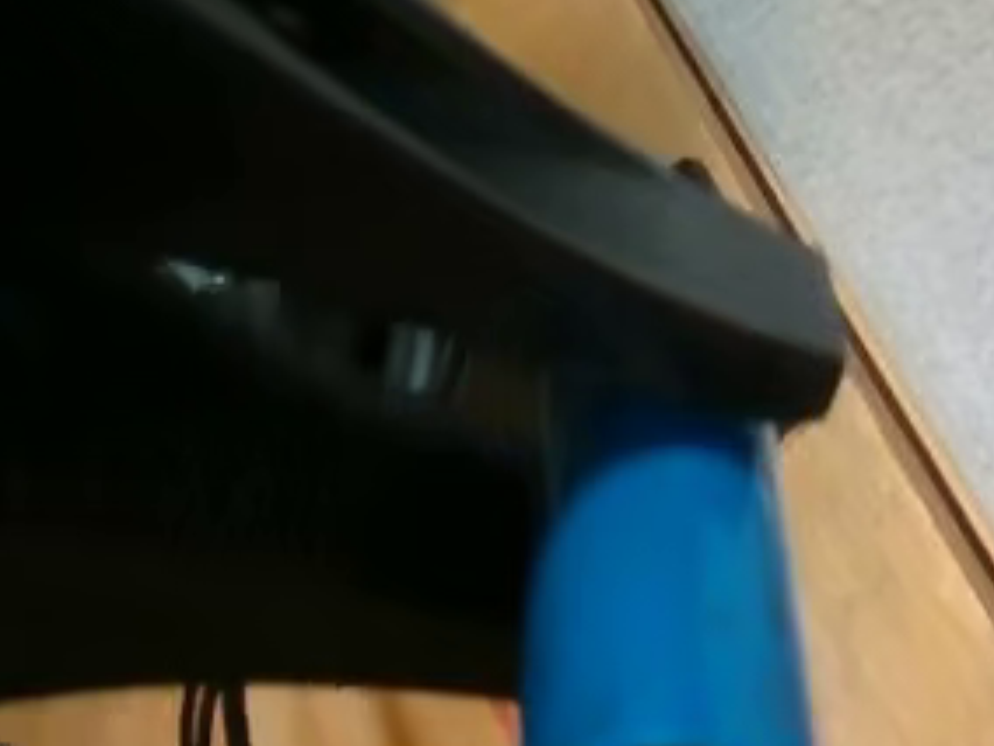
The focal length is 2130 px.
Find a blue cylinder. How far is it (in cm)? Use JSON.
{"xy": [663, 681], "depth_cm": 12.4}
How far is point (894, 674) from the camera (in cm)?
44.6
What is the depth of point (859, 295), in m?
0.48
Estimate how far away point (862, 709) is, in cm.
45.1
